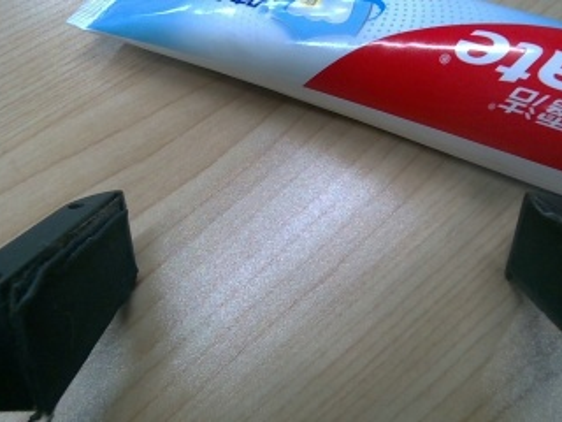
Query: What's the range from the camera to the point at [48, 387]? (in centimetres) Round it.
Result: 6
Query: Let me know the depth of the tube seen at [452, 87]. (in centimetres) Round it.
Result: 9
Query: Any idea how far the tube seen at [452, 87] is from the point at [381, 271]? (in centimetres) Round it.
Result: 5
